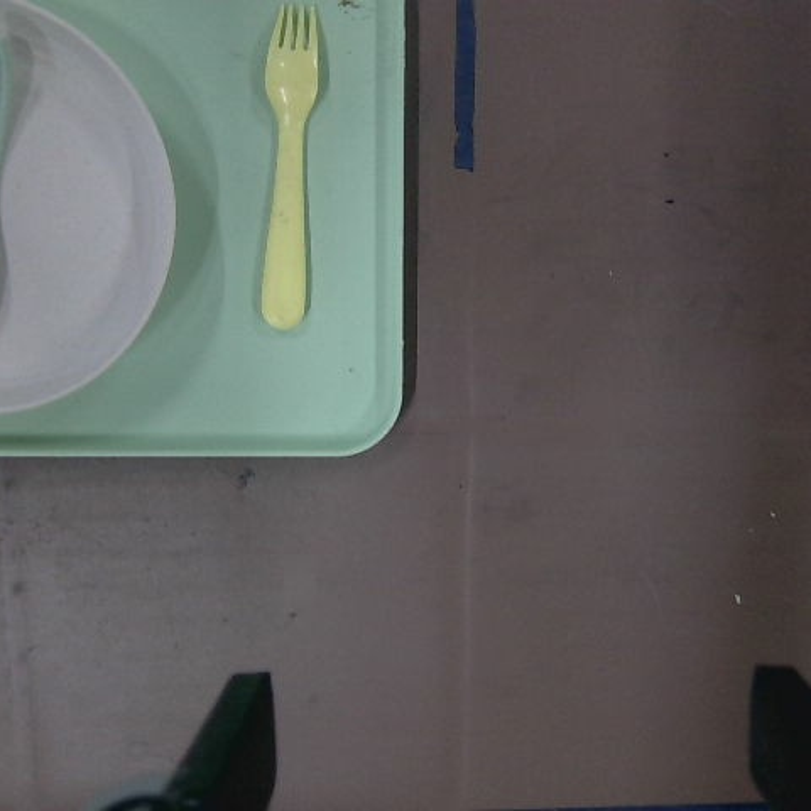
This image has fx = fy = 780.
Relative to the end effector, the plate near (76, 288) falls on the left.
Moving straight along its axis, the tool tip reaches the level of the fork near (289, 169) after 10 inches.
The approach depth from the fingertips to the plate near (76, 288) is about 10 inches.
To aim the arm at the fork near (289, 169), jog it 4 inches to the left and 6 inches up.
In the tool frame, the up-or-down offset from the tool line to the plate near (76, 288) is 4 inches up.
